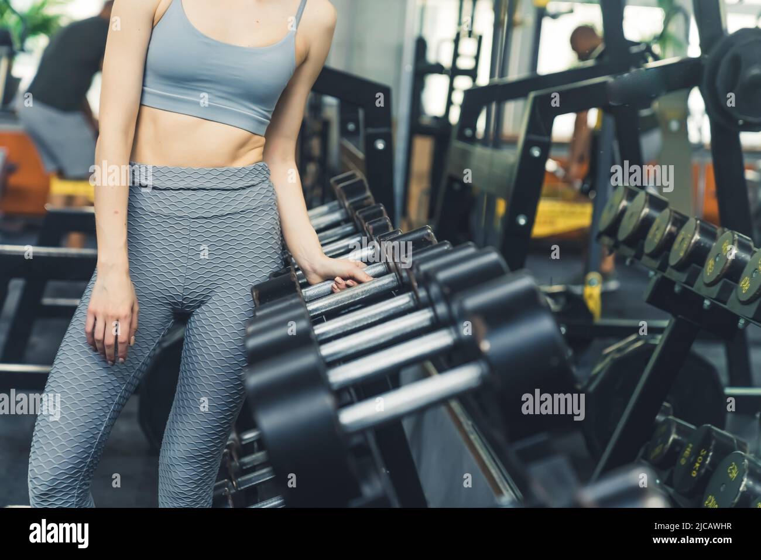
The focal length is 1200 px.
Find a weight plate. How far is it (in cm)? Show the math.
Location: (626, 376)
Edge pixels: (586, 396), (720, 384)
Apparent size = √((720 - 586)² + (396 - 384)²) = 135 px
Physical size ≈ 42.1 cm
Depth = focal length · physical size / apparent size = 1200 · 42.1 / 135 = 374.2 cm
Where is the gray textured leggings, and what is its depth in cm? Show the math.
Location: (169, 282)
Edge pixels: (90, 504), (248, 166)
Apparent size = √((248 - 90)² + (504 - 166)²) = 373 px
Physical size ≈ 68.5 cm
Depth = focal length · physical size / apparent size = 1200 · 68.5 / 373 = 220.4 cm
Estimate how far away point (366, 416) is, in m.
1.725
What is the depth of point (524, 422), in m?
1.704
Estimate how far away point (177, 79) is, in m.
2.131
